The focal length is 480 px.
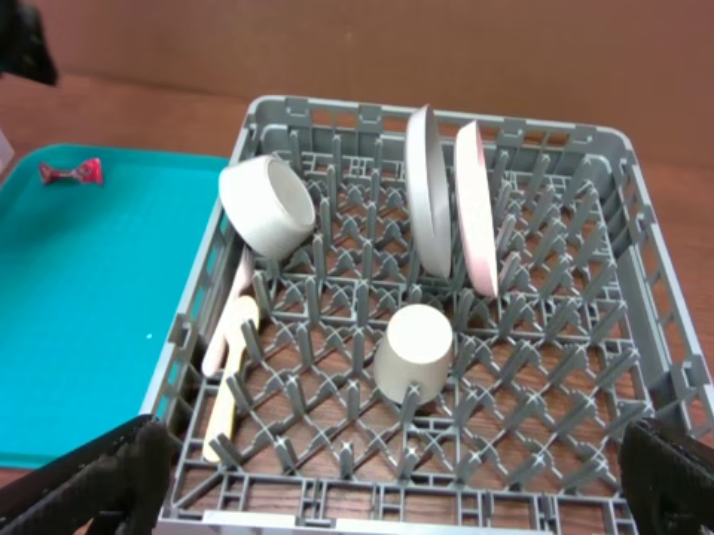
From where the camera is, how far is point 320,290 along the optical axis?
0.56m

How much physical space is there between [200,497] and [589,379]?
40.8 centimetres

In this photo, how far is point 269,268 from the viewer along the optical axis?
1.851ft

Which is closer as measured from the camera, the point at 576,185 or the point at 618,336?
the point at 618,336

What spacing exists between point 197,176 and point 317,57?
0.798ft

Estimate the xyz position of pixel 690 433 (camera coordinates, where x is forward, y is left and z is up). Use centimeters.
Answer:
(41.8, -30.7, -15.3)

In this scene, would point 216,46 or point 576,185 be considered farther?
point 216,46

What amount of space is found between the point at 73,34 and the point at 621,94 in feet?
2.68

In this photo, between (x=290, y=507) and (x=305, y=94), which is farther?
(x=305, y=94)

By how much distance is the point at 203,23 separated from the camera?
699mm

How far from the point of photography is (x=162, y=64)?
76.9cm

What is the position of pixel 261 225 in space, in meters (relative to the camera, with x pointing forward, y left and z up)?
(0.495, 0.095, 0.043)

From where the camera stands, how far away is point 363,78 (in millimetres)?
715

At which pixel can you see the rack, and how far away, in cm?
[668, 370], 45.9 cm

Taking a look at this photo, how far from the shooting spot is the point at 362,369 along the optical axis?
1.645 ft

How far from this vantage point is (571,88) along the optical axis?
2.170 ft

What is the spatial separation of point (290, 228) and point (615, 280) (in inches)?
15.45

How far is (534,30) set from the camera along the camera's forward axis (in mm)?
610
